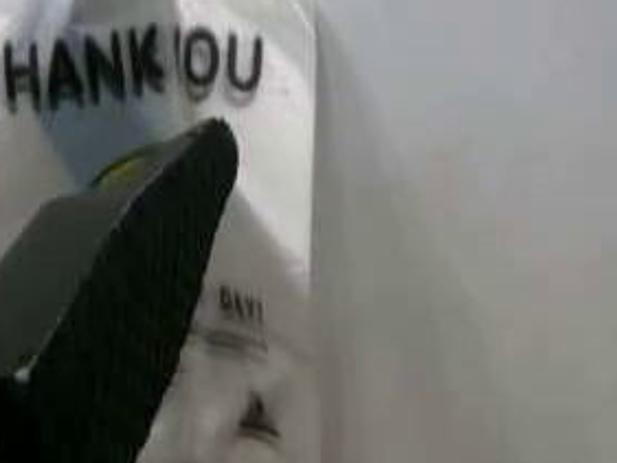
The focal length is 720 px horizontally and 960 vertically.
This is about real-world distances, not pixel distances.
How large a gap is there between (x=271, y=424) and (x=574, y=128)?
0.941ft

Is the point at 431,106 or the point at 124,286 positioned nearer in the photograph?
the point at 124,286

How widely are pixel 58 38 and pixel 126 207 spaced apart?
48.4 centimetres

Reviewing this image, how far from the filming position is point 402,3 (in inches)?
20.89

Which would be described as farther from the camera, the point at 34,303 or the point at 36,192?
the point at 36,192

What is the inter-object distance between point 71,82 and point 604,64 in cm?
39.8

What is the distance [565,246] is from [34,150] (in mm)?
408

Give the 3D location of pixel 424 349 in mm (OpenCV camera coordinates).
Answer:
(98, 74, 599)

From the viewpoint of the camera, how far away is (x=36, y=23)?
1.778ft

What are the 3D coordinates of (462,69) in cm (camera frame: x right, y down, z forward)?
(11.8, -9.4, 53.6)

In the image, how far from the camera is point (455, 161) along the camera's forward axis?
555 millimetres

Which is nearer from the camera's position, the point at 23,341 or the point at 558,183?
the point at 23,341

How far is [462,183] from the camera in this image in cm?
55.9

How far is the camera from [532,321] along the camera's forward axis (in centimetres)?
58.0

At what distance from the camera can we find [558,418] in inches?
23.58

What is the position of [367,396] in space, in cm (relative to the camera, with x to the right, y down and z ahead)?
(5.2, 10.3, 61.6)

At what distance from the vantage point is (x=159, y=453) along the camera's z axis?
2.103 ft

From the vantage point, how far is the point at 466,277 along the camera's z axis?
0.578 metres

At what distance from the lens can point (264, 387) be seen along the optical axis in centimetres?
55.1

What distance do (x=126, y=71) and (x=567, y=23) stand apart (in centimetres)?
33.2

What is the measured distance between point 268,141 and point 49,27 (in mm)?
170
